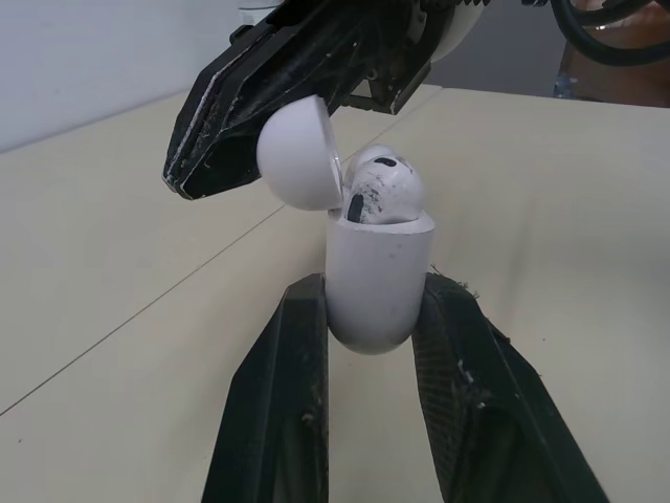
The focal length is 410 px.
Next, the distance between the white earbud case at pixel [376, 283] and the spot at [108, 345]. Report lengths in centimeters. 21.6 centimetres
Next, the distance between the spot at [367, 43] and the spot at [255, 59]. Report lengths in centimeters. 3.2 centimetres
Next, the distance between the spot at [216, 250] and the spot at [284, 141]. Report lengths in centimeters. 24.9 centimetres
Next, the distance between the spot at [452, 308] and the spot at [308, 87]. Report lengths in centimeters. 5.6 centimetres
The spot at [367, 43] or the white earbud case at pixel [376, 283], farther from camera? The spot at [367, 43]
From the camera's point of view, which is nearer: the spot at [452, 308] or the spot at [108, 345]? The spot at [452, 308]
